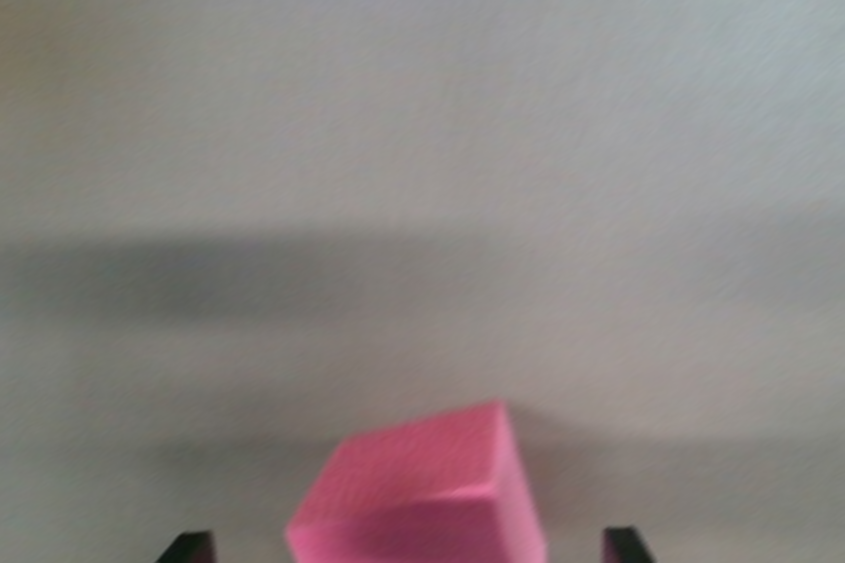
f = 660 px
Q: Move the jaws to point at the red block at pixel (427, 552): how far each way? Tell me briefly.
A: 0.4 centimeters right and 0.2 centimeters down in the gripper frame.
